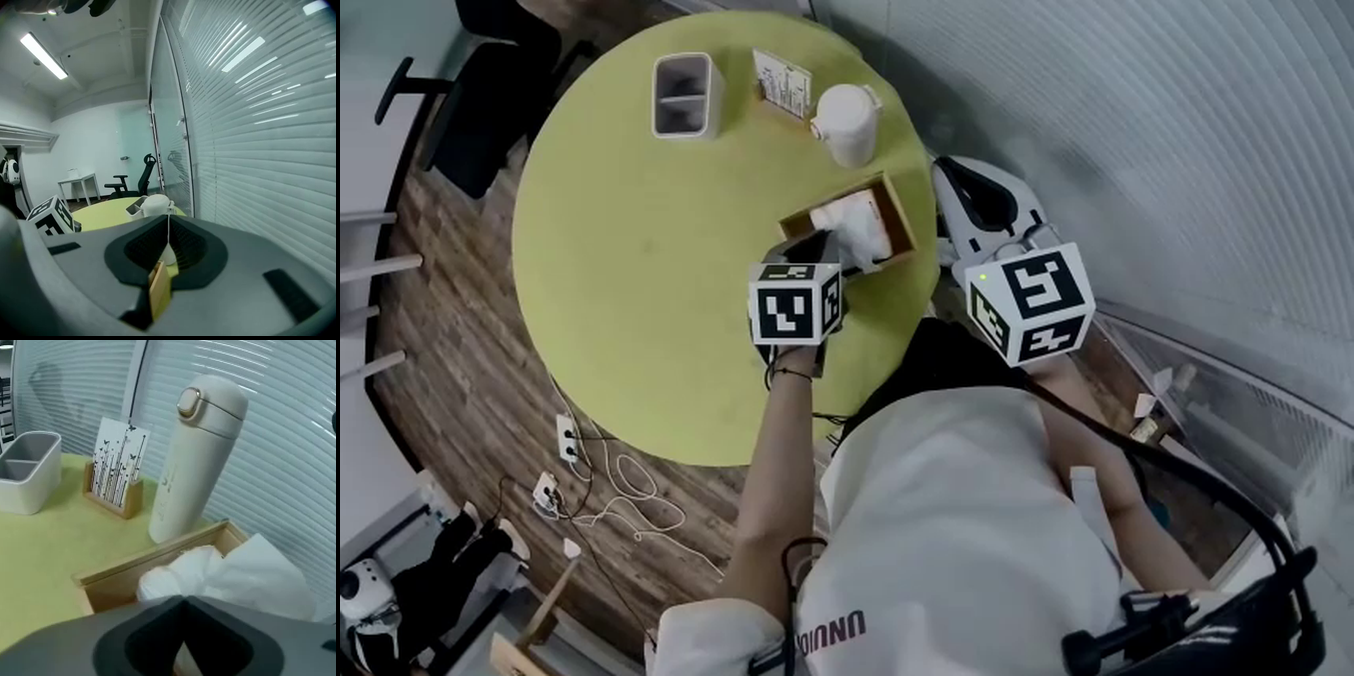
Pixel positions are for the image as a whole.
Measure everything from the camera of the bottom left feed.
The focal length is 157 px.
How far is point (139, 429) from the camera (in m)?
0.193
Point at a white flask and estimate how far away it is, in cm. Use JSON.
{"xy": [195, 458], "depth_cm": 13.4}
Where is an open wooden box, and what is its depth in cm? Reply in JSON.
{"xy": [121, 578], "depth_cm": 10.9}
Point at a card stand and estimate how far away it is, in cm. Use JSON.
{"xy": [131, 501], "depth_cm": 22.8}
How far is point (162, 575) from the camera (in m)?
0.122
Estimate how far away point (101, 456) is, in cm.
21.9
